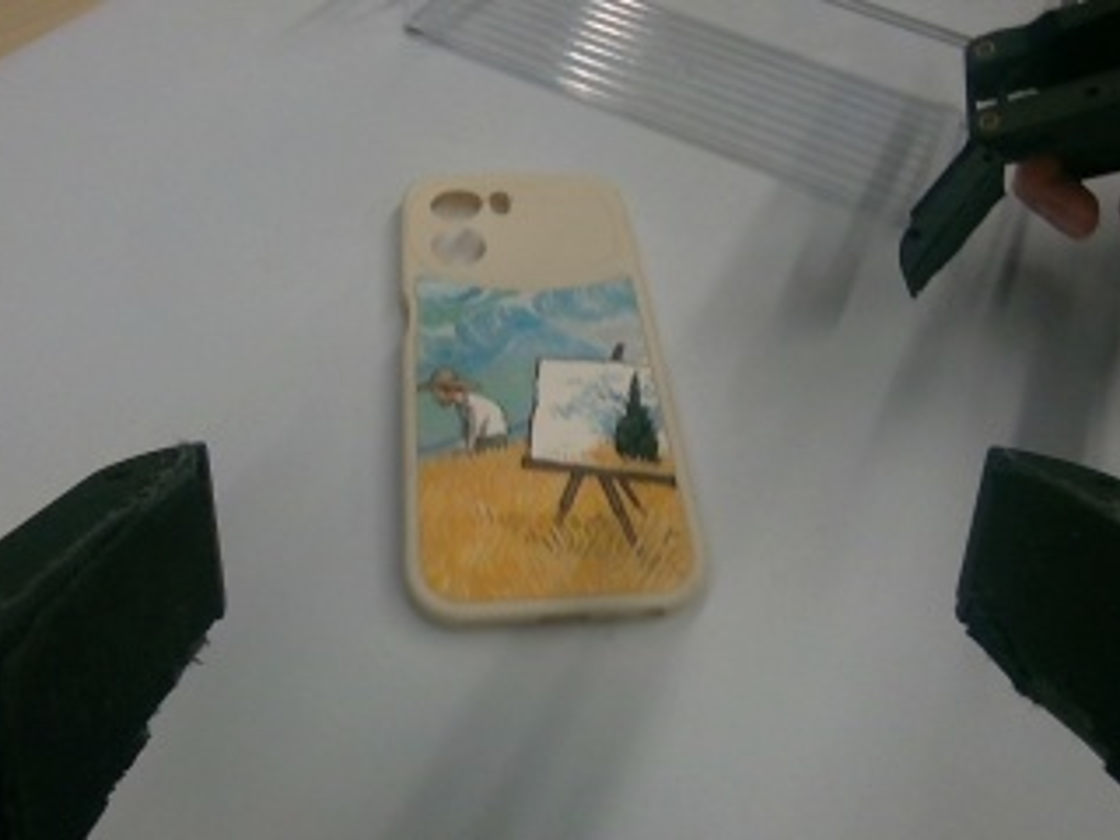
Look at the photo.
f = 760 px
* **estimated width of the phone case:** 80 millimetres
